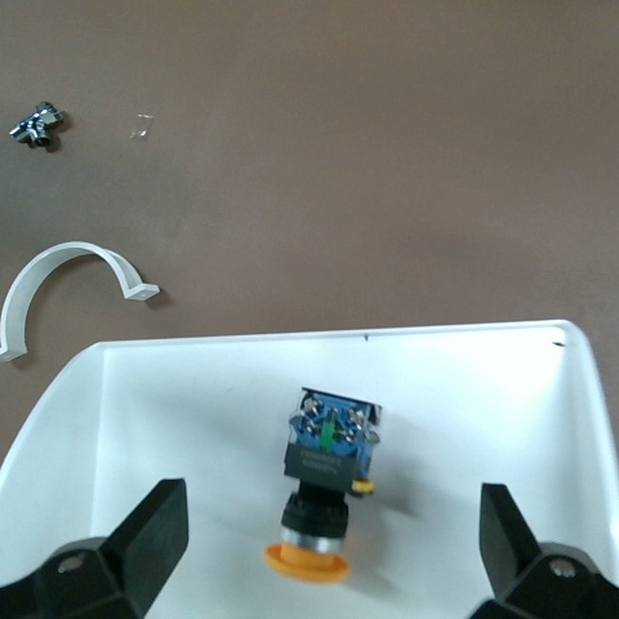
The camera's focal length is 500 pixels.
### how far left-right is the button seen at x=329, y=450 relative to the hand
The off-center distance of the button seen at x=329, y=450 from the gripper centerline is 0.3 inches left.

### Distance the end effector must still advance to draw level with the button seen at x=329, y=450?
The button seen at x=329, y=450 lies ahead of the gripper tips, along the gripper axis, by 2.1 inches.

